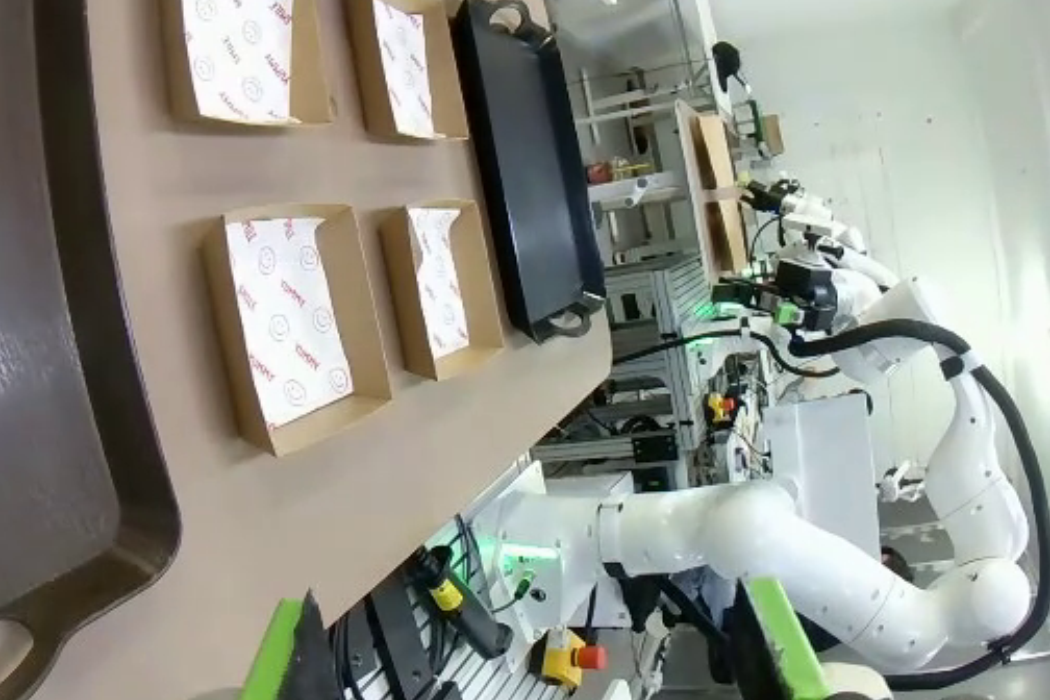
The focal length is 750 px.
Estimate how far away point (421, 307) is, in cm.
58.2
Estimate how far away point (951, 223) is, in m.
4.174
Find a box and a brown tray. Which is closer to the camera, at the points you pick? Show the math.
Box: at (338, 232), depth ~ 50.8 cm
Brown tray: at (34, 513), depth ~ 28.2 cm
Depths: 28.2 < 50.8
Closer: brown tray
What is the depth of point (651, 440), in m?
2.515
